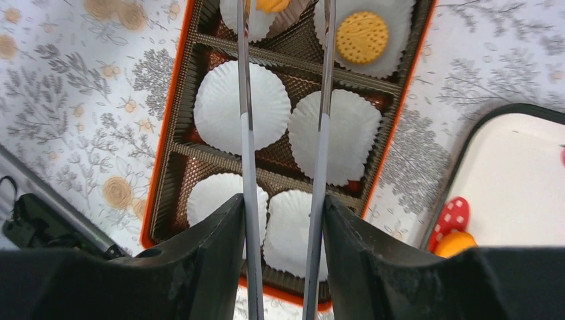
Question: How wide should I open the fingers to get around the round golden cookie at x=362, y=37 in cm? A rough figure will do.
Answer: 5 cm

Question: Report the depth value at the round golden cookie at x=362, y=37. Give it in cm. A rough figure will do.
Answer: 27 cm

